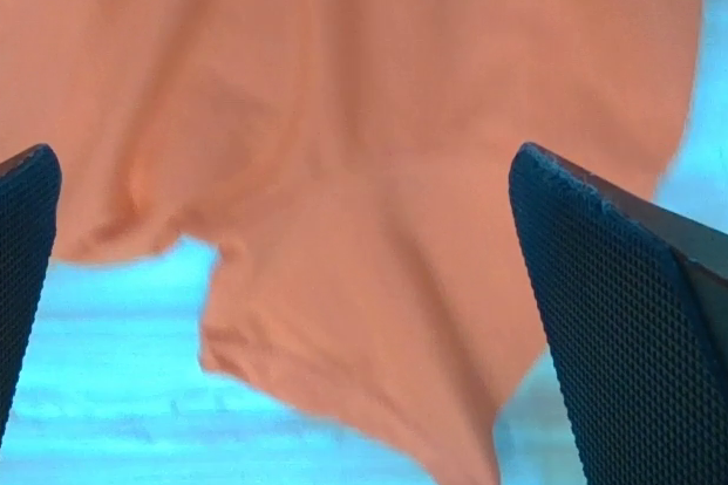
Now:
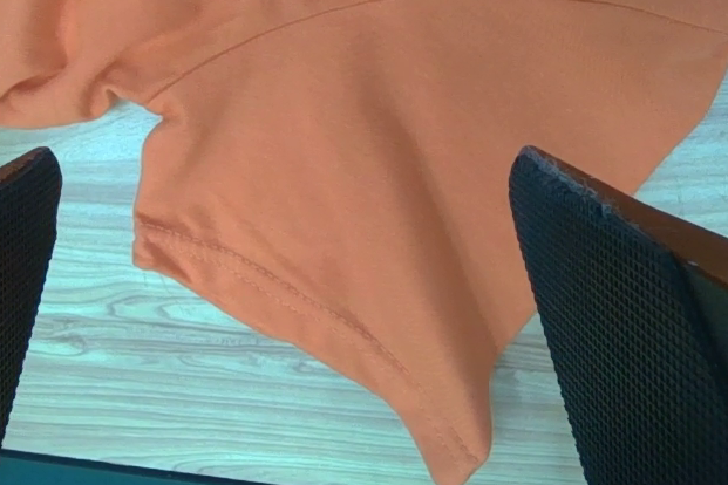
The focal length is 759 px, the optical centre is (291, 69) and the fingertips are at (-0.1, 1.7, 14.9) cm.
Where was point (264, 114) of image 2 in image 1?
[308, 245]
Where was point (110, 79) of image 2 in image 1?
[179, 223]
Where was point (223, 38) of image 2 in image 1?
[274, 189]
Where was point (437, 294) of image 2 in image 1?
[450, 372]
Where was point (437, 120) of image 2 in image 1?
[445, 243]
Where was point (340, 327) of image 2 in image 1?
[372, 403]
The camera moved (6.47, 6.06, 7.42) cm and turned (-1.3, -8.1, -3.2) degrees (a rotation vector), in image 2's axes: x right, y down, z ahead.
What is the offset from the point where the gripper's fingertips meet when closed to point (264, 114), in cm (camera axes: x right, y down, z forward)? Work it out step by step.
Match in image 1: (308, 245)
Lens distortion: small
Corrected for the turn = (308, 245) rotated by (1.3, 8.1, 3.2) degrees = (406, 233)
Disparity in x = 406 − 264 = 142 px
Pixels from centre = 406 − 291 = 115 px
Depth = (focal length × move right − pixels from centre × move ahead) ÷ disparity = (759 × 6.47 − 115 × 7.42) ÷ 142 = (4910.73 − 853.3) ÷ 142 = 4057.43 ÷ 142 = 28.6 cm
Right of the camera = (x − centre x) × depth ÷ focal length = (264 − 291) × 28.6 ÷ 759 = -1.0 cm
Down from the camera = (y − centre y) × depth ÷ focal length = (114 − 69) × 28.6 ÷ 759 = 1.7 cm
Offset = (right, down, depth) − fingertips = (-1.0, 1.7, 28.6) − (-0.1, 1.7, 14.9) = (-0.9, 0.0, 13.7) cm
Would the fingertips close on that exact spot? no
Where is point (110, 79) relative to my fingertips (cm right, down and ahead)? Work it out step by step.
Match in image 1: (179, 223)
Lens distortion: small
Corrected for the turn = (179, 223) rotated by (1.3, 8.1, 3.2) degrees = (280, 200)
Disparity in x = 280 − 110 = 170 px
Pixels from centre = 280 − 291 = -11 px
Depth = (focal length × move right − pixels from centre × move ahead) ÷ disparity = (759 × 6.47 − (-11) × 7.42) ÷ 170 = (4910.73 − (-81.62)) ÷ 170 = 4992.35 ÷ 170 = 29.4 cm
Right of the camera = (x − centre x) × depth ÷ focal length = (110 − 291) × 29.4 ÷ 759 = -7.0 cm
Down from the camera = (y − centre y) × depth ÷ focal length = (79 − 69) × 29.4 ÷ 759 = 0.4 cm
Offset = (right, down, depth) − fingertips = (-7.0, 0.4, 29.4) − (-0.1, 1.7, 14.9) = (-6.9, -1.3, 14.5) cm
Would the fingertips close on that exact spot? no
